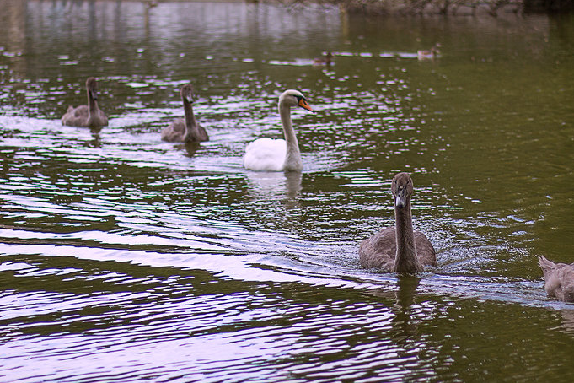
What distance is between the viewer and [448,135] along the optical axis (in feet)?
47.7

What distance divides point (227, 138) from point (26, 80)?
778 cm

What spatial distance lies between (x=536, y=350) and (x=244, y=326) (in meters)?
1.94

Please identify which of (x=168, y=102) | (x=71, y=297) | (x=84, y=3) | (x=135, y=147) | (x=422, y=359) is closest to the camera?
(x=422, y=359)

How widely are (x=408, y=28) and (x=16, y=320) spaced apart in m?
23.9

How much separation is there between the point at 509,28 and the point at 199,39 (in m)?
8.18

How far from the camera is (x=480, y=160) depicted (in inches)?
508

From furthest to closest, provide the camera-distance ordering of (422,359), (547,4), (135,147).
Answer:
(547,4) > (135,147) > (422,359)

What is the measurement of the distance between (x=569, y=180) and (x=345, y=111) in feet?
18.9

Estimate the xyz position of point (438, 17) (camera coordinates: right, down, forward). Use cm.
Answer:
(460, -527, 3405)

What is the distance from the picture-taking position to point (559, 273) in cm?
815

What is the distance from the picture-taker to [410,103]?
57.0 ft

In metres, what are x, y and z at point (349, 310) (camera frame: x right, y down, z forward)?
(0.44, 0.84, 7.99)

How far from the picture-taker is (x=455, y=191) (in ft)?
37.7

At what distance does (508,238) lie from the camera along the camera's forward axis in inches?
384

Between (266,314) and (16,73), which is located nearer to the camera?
(266,314)

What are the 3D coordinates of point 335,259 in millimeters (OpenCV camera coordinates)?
(397, 559, 9352)

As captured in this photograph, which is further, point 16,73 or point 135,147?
point 16,73

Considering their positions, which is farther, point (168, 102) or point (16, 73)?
point (16, 73)

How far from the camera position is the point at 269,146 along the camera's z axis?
42.4 ft

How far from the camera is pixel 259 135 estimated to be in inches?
602

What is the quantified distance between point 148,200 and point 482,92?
8.18m

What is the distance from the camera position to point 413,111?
16564 millimetres
